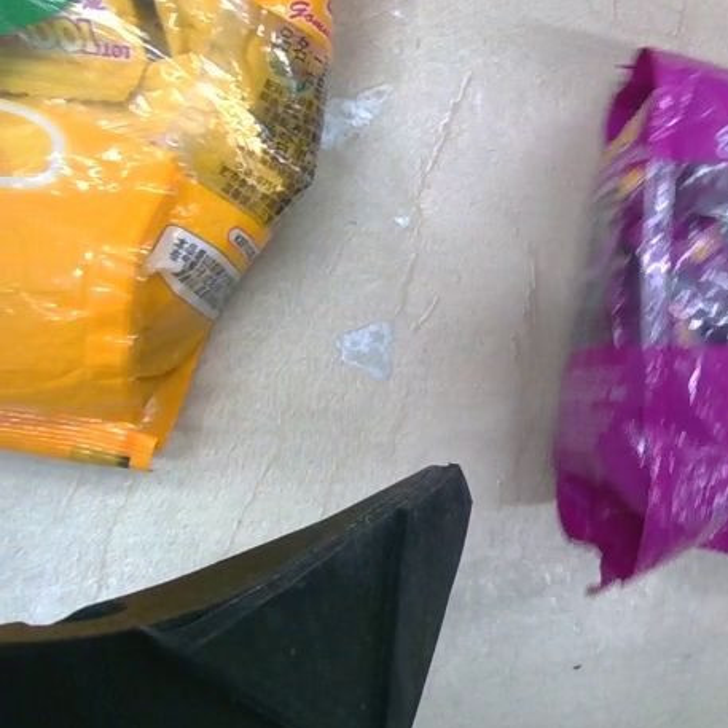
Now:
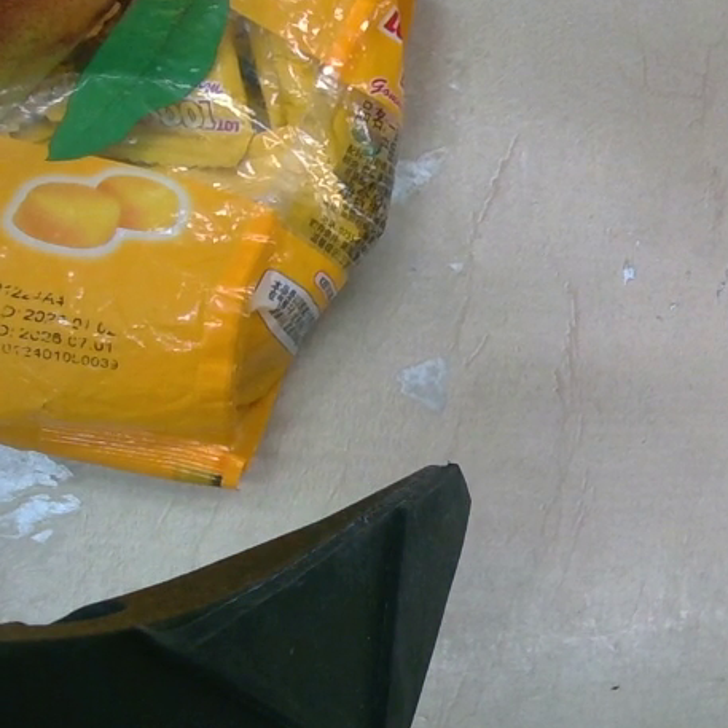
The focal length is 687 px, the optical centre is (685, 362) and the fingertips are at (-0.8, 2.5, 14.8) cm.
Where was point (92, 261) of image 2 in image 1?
out of view
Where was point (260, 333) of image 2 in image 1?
[163, 298]
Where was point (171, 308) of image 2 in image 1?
[47, 270]
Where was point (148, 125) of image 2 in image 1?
[13, 46]
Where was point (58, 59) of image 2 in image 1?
out of view
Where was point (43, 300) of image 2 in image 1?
out of view
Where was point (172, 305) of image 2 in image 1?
[48, 266]
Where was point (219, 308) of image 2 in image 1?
[107, 270]
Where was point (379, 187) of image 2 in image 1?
[306, 130]
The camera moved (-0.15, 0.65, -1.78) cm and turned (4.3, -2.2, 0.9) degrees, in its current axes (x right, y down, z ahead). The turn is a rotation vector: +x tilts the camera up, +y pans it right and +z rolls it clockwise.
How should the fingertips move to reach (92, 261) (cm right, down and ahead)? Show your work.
In image 1: out of view, so can't triangulate
Depth ≈ 15.2 cm
Right of the camera ≈ -13.3 cm
Down from the camera ≈ -2.3 cm
Offset = (right, down, depth) - fingertips = (-13.3, -2.3, 15.2) - (-0.8, 2.5, 14.8) = (-12.5, -4.8, 0.4) cm
Is that point where the fingertips would close? no
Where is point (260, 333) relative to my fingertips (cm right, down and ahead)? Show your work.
In image 1: (163, 298)
Lens distortion: small
Without the rotation = (163, 298) rotated by (-4.3, 2.2, -0.9) degrees = (205, 359)
Shift in x = 205 - 260 = -55 px
Pixels from centre = 205 - 685 = -480 px
Depth = (focal length · move right - pixels from centre · move ahead) / shift = (687 · (-0.15) - (-480) · (-1.78)) / (-55) = (-103.05 - 854.4) / (-55) = -957.45 / (-55) = 17.4 cm
Right of the camera = (x - centre x) · depth / focal length = (260 - 685) · 17.4 / 687 = -10.8 cm
Down from the camera = (y - centre y) · depth / focal length = (333 - 362) · 17.4 / 687 = -0.7 cm
Offset = (right, down, depth) - fingertips = (-10.8, -0.7, 17.4) - (-0.8, 2.5, 14.8) = (-10.0, -3.2, 2.6) cm
Is that point where the fingertips would close? no
